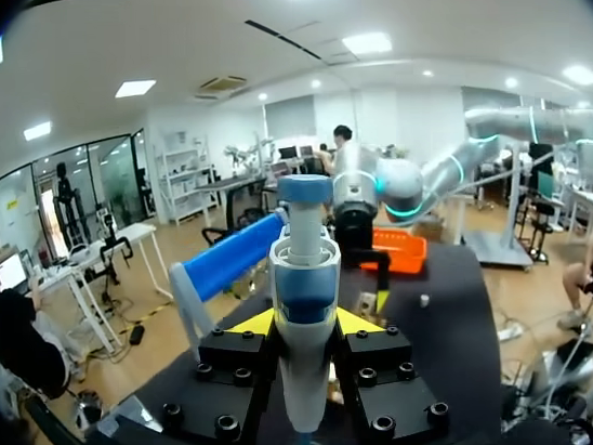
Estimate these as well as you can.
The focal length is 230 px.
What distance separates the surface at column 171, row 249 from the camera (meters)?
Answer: 3.09 m
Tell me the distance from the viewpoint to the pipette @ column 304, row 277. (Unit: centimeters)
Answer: 9 cm
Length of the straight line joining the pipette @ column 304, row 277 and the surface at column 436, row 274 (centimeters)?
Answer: 72 cm
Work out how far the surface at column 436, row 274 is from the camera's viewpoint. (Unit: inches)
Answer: 25 in
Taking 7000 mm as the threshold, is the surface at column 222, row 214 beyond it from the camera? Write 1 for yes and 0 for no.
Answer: 0
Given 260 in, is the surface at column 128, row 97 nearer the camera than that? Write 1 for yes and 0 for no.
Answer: 1
